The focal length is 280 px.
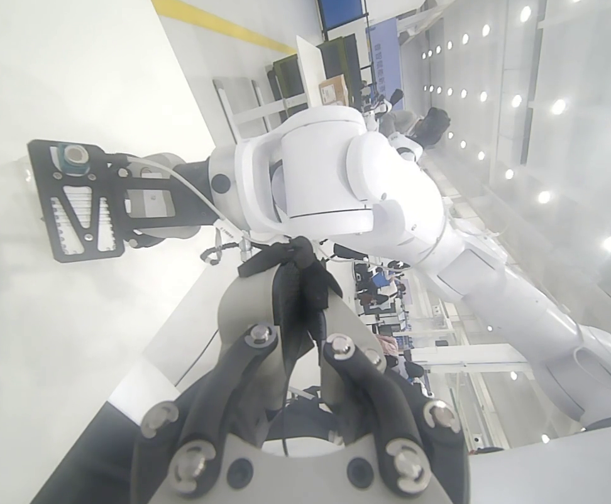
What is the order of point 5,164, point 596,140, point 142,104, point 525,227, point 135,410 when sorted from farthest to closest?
1. point 525,227
2. point 596,140
3. point 135,410
4. point 142,104
5. point 5,164

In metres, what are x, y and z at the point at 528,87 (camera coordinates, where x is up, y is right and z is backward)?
(2.573, 3.566, -4.668)

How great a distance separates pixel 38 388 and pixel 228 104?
2.098 meters

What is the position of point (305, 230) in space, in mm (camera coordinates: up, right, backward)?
(16, 0, -244)

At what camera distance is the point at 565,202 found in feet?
14.019

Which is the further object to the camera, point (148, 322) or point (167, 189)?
point (148, 322)

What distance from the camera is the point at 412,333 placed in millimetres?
4641

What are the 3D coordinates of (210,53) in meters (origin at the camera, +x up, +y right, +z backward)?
(1.260, -0.611, -1.931)

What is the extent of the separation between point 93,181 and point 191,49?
6.504ft

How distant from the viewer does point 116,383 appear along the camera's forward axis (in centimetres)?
29.2

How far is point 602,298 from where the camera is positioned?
3864 mm

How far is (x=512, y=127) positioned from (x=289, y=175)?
6.381 m

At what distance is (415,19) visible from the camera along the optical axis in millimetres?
5517

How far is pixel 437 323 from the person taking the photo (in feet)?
15.990

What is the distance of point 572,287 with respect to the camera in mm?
4177

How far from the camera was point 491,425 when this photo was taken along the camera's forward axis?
4.295 metres

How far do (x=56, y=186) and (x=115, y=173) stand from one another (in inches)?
1.39

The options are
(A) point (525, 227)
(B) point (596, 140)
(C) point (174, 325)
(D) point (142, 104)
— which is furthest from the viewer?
(A) point (525, 227)

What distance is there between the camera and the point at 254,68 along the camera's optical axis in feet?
8.475

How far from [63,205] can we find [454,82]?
292.49 inches

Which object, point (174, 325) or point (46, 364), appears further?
point (174, 325)

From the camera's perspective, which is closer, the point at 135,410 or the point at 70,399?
the point at 70,399

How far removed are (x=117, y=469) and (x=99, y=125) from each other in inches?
25.51
